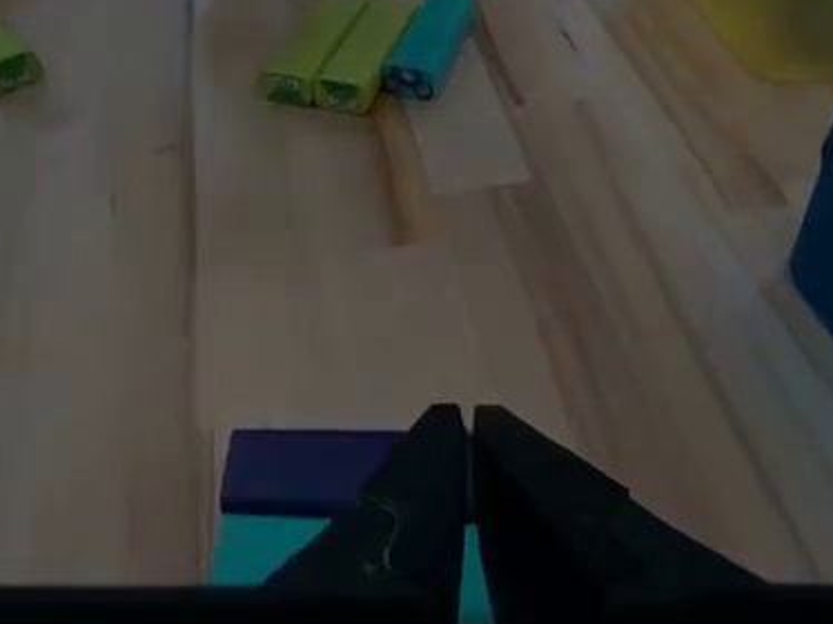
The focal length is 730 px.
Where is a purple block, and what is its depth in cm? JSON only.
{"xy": [295, 469], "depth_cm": 19.8}
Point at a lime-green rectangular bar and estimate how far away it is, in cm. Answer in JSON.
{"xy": [3, 63], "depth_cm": 32.5}
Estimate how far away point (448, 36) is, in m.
0.335
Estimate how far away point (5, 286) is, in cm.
25.7
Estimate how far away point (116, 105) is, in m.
0.325
